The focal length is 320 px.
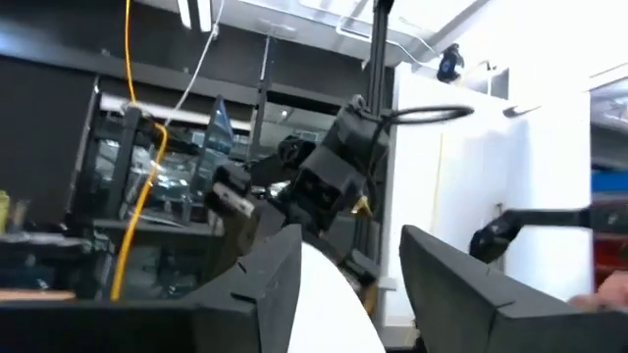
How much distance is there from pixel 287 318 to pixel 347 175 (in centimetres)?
21.7

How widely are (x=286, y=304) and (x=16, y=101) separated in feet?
9.599

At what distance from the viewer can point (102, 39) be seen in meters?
2.322

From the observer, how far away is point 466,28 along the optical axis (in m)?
2.377

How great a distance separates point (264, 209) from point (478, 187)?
97.38 inches

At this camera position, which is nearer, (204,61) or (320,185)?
(320,185)

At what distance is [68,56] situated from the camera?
88.32 inches

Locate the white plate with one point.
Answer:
(334, 294)

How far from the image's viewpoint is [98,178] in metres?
2.215

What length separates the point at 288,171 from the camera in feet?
1.349

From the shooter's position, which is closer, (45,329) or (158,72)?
(45,329)

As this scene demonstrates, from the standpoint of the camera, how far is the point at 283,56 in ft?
8.874

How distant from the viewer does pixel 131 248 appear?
975 millimetres

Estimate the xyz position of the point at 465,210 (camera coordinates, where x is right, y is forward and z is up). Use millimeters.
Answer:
(1113, 2368, -228)

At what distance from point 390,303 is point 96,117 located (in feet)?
7.760

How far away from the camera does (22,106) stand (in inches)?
83.69

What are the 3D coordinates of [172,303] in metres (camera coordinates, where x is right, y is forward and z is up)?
(-0.016, 0.035, -0.014)

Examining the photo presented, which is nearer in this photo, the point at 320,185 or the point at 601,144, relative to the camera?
the point at 320,185
